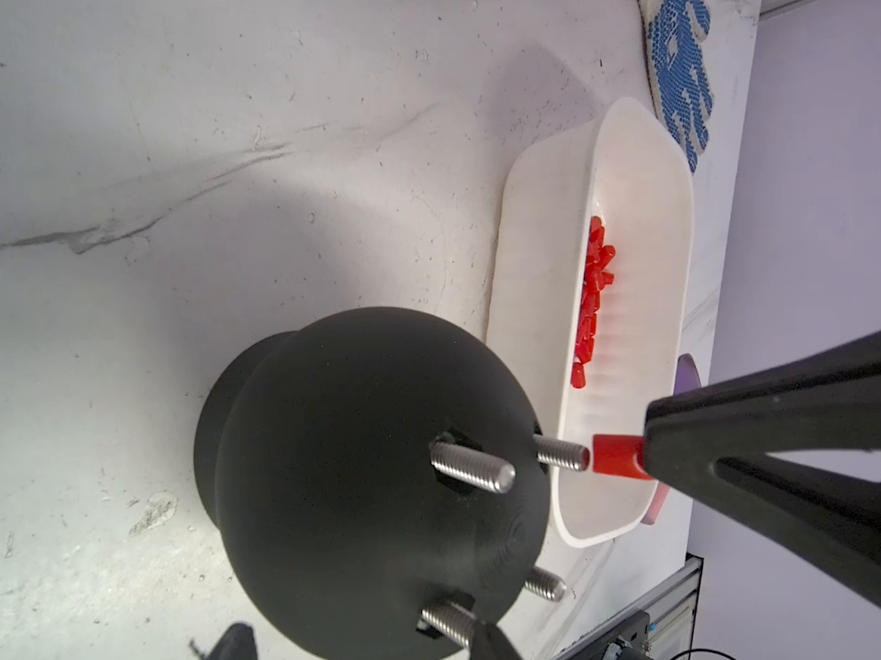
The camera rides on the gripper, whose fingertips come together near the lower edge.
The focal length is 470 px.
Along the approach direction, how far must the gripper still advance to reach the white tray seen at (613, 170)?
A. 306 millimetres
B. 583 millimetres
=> A
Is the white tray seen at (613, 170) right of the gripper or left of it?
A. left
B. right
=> B
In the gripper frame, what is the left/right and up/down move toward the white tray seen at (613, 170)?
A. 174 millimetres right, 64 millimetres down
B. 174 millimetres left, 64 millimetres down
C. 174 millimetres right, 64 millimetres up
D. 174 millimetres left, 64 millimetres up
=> C
